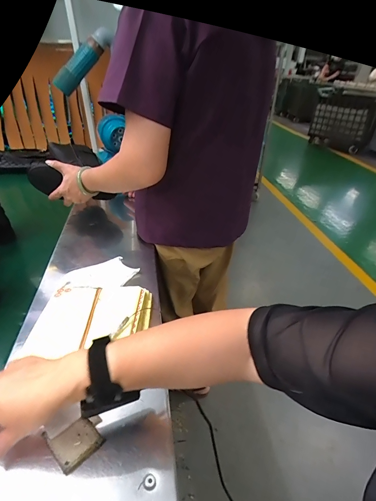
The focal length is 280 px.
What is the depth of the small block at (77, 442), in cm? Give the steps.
Edges: (46, 441), (101, 420)
Real span ≈ 7.1 cm
Span in pixels = √((101 − 46)² + (441 − 420)²) = 59 px
Distance from the camera = focal length × real span ÷ span in pixels = 280 × 7.1 ÷ 59 = 33.7 cm
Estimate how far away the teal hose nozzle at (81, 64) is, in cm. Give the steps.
Edges: (99, 42), (59, 90)
Real span ≈ 20.3 cm
Span in pixels = √((99 − 59)² + (90 − 42)²) = 62 px
Distance from the camera = focal length × real span ÷ span in pixels = 280 × 20.3 ÷ 62 = 91.7 cm
